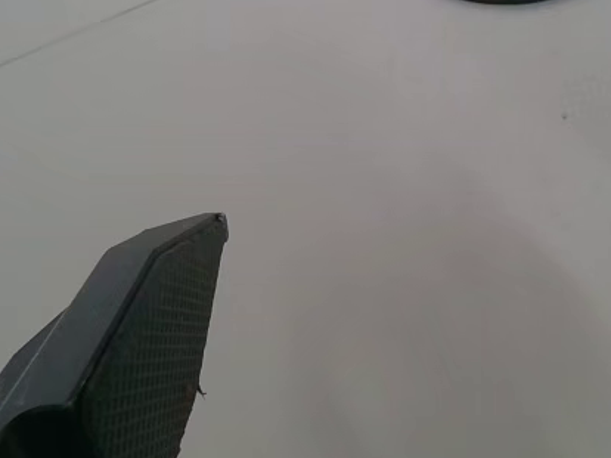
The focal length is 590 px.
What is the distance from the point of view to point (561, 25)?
8.70 inches

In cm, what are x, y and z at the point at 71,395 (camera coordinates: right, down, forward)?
(-2.2, 1.6, 6.0)

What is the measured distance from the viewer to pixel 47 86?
271 mm

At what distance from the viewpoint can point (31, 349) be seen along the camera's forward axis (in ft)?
0.219

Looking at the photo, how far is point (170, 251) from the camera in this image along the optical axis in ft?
0.261

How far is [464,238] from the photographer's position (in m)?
0.182

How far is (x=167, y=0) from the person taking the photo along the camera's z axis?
284 mm

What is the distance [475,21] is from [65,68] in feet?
0.608

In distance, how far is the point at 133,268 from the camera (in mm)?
74

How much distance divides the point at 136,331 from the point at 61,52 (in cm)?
25.0

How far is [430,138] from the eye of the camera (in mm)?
208

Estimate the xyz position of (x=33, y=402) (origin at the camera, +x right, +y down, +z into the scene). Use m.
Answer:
(-0.026, 0.017, 0.060)

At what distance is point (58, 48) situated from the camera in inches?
11.11

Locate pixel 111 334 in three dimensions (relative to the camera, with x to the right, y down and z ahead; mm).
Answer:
(-20, 11, 65)
